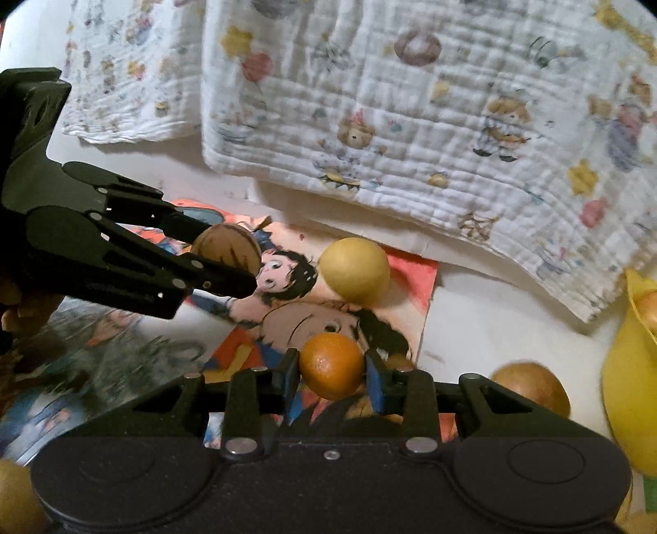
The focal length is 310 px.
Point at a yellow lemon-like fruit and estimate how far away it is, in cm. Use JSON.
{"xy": [354, 265], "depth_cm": 25.6}
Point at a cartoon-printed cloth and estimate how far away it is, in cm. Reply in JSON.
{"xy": [131, 62], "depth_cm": 28.6}
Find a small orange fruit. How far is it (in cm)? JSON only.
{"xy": [331, 362], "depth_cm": 13.3}
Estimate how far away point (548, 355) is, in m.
0.235
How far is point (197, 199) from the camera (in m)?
0.391
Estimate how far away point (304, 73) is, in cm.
21.0
